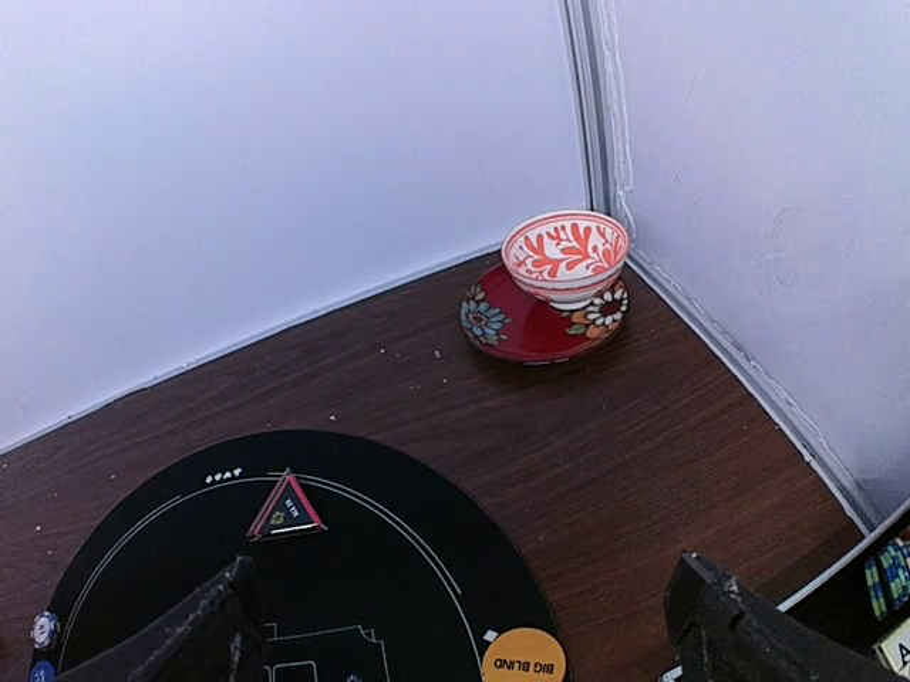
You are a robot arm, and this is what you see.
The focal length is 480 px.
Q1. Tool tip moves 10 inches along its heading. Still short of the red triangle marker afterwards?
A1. no

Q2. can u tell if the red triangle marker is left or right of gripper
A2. left

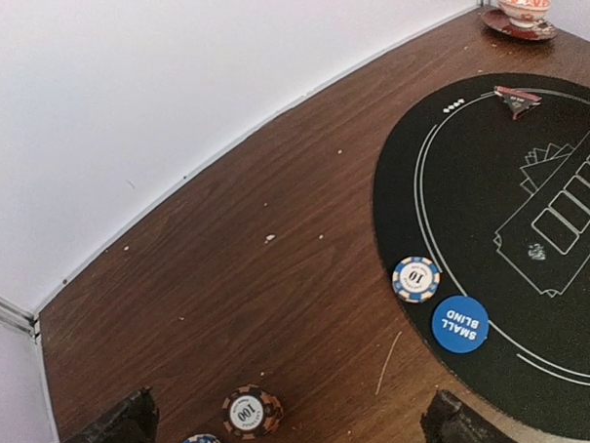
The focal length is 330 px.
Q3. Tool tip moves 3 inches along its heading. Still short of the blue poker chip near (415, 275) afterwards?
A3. yes

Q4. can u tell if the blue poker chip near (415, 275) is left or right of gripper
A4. right

